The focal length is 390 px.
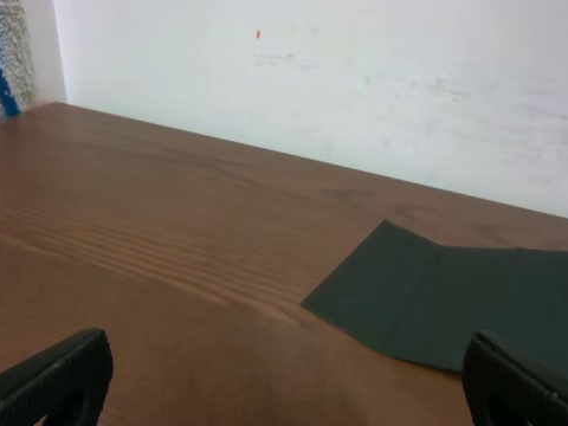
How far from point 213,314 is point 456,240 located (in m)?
0.319

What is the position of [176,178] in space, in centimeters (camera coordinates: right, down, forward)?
(-14.4, -4.7, 51.9)

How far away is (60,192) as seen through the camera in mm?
451

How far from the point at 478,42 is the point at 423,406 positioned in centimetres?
46.8

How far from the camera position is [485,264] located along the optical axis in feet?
1.376

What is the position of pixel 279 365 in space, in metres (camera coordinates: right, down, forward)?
(-0.003, 0.115, 0.289)

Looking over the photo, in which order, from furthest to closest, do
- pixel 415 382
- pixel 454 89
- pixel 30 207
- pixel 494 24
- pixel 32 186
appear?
1. pixel 454 89
2. pixel 494 24
3. pixel 32 186
4. pixel 30 207
5. pixel 415 382

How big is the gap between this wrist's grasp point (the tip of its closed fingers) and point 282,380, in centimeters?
20.4

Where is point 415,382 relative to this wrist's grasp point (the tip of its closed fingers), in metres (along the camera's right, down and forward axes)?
(0.102, 0.096, 0.197)

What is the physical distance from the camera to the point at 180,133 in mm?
656

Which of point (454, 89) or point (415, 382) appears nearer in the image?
point (415, 382)

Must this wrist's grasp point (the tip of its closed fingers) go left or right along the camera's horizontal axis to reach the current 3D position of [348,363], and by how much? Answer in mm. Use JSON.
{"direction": "right", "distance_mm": 51}

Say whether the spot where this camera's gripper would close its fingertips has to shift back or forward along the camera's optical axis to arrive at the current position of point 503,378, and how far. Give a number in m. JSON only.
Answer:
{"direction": "back", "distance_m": 0.018}

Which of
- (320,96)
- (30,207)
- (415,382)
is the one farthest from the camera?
(320,96)

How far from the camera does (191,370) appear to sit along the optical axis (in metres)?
0.275

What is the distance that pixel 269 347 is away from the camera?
30.2 cm

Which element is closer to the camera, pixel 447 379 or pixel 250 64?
pixel 447 379

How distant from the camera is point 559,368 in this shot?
28.6 cm

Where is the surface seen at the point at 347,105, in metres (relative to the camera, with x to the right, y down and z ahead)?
(0.099, -0.167, 0.599)

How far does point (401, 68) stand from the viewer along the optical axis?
552 mm

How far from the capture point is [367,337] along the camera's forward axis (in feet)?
1.060

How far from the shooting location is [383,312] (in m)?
0.351

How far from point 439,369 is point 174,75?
1.920ft

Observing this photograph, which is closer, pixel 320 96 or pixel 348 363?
pixel 348 363

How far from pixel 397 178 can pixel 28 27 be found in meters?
0.651

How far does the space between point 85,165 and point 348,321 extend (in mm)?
400

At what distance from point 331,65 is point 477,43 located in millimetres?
199
